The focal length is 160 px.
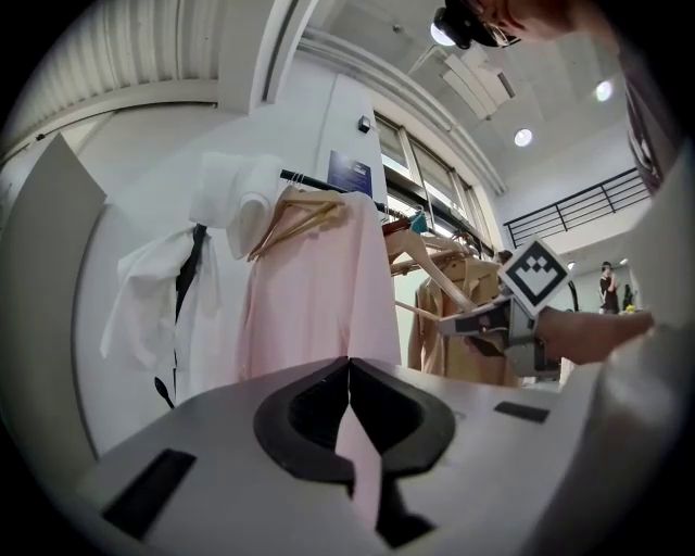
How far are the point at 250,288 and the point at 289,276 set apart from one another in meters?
0.216

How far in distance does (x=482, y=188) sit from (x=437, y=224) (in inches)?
118.98

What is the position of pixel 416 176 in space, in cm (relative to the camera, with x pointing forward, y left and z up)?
(202.7, -97.9, 144.2)

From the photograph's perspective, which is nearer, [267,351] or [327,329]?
[327,329]

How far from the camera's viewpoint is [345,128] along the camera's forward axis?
109.5 centimetres

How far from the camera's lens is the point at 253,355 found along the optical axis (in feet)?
1.158

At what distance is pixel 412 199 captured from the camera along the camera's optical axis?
1.800 m

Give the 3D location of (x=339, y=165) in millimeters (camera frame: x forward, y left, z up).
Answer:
(923, 53, 710)

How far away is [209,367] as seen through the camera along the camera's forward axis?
7.57 inches

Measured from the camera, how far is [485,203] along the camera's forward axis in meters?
3.136

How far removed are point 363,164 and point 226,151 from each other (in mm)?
874

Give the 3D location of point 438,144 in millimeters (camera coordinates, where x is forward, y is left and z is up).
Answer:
(2766, -1995, 2929)

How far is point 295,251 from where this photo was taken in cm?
32.0

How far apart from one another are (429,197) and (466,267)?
5.626 feet

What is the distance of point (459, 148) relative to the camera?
8.927ft

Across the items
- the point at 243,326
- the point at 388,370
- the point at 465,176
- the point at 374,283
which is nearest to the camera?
the point at 388,370

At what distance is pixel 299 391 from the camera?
0.208 ft

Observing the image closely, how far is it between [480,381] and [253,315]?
2.557ft

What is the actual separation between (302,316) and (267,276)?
18.5 cm

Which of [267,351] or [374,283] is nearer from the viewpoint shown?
[374,283]

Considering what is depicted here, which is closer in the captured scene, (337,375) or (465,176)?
(337,375)

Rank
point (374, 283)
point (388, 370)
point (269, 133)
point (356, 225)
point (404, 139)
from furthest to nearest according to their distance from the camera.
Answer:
point (404, 139), point (269, 133), point (356, 225), point (374, 283), point (388, 370)

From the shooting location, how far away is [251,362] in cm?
35.5
